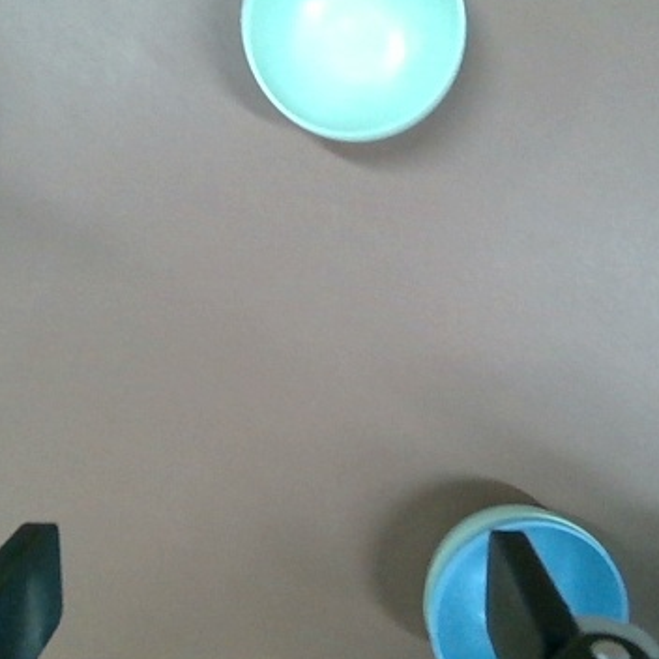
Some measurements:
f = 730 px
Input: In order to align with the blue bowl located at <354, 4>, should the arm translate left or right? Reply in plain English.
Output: Right, that's it.
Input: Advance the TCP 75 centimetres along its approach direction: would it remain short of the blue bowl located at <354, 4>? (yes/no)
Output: No
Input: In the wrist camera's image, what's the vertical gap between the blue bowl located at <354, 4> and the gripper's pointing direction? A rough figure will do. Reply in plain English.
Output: 22 centimetres up relative to the gripper axis.
